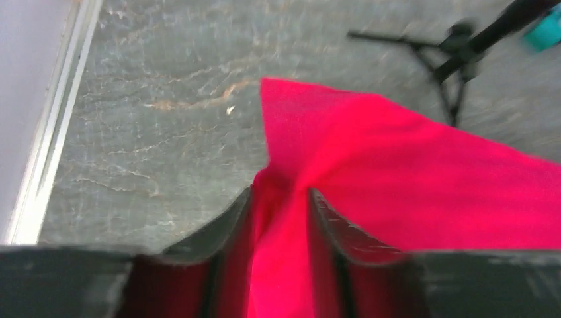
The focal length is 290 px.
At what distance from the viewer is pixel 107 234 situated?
318 millimetres

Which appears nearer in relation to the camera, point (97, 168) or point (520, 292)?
point (520, 292)

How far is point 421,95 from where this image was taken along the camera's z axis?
0.307m

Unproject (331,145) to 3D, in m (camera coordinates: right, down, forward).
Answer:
(0.044, -0.014, 0.271)

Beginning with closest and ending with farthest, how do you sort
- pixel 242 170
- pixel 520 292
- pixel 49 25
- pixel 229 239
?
1. pixel 520 292
2. pixel 229 239
3. pixel 242 170
4. pixel 49 25

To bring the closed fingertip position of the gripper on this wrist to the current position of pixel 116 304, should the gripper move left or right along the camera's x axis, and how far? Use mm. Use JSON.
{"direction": "left", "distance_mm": 19}

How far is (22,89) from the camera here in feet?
1.150

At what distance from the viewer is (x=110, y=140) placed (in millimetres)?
323

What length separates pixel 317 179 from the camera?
26.9 cm

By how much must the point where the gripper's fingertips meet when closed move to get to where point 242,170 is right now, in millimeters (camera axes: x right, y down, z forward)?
(-45, -7, 164)

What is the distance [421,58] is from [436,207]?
16.0 centimetres

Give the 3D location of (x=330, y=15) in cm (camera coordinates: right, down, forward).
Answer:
(5.1, -16.1, 31.8)

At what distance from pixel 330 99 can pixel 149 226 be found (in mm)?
240

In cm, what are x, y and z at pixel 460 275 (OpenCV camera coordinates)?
(2.1, 1.4, 3.3)

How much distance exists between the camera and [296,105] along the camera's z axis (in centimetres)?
29.4

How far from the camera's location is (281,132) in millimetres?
280

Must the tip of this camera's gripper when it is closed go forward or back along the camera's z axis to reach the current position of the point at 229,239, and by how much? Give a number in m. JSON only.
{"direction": "back", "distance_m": 0.067}

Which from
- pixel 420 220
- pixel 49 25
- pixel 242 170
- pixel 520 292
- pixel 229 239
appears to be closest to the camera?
pixel 520 292

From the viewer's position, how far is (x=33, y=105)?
1.196ft

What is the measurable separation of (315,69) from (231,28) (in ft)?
0.347

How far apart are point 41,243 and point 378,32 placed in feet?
1.464

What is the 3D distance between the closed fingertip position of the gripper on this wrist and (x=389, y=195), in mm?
158

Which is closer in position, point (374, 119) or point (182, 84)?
point (374, 119)

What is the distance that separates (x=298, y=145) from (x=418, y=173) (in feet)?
0.389

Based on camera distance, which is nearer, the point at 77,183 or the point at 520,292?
the point at 520,292

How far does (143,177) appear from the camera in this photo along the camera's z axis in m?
0.319

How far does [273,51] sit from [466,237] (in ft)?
0.891
